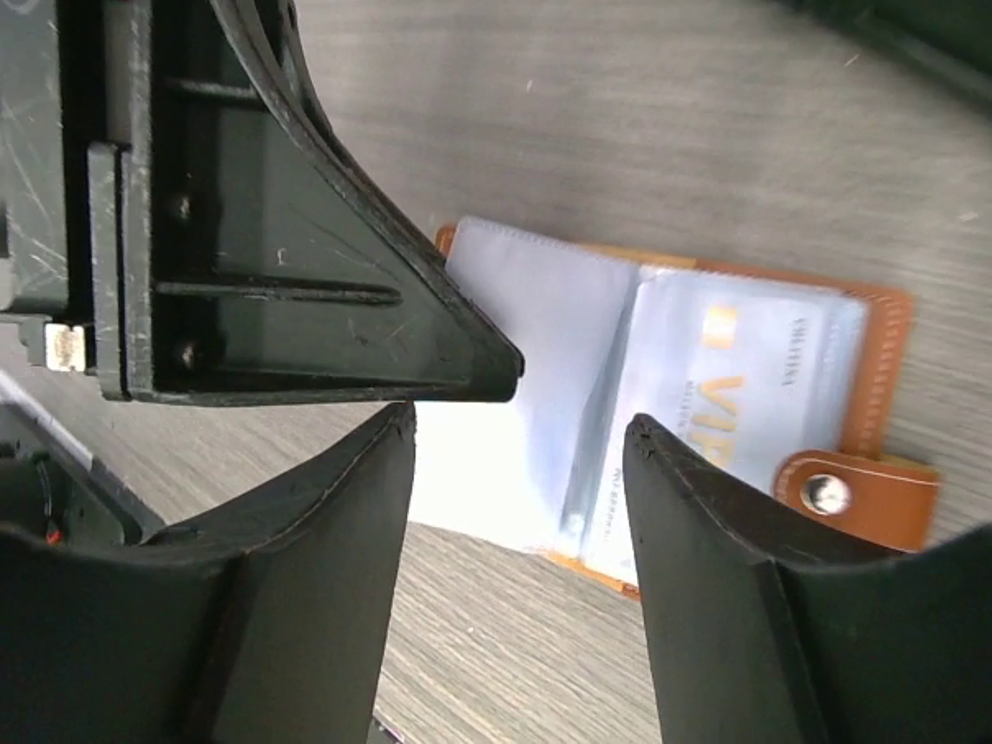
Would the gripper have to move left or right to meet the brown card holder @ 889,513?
right
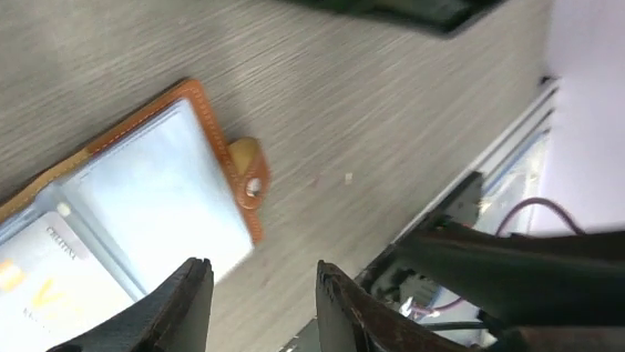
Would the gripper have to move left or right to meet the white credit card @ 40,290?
left
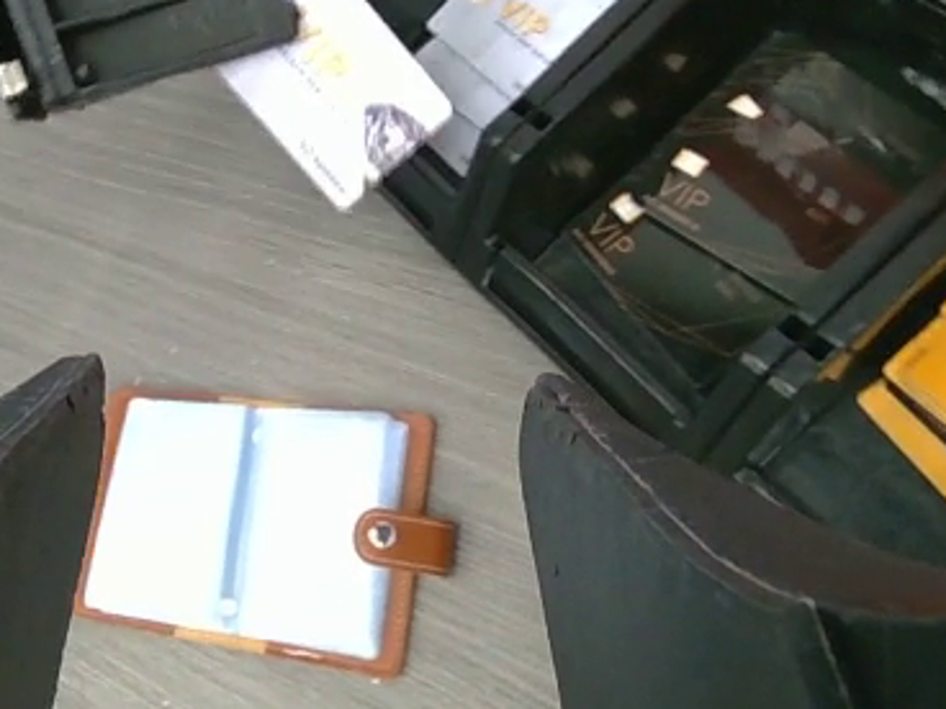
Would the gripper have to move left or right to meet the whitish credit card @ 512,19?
right
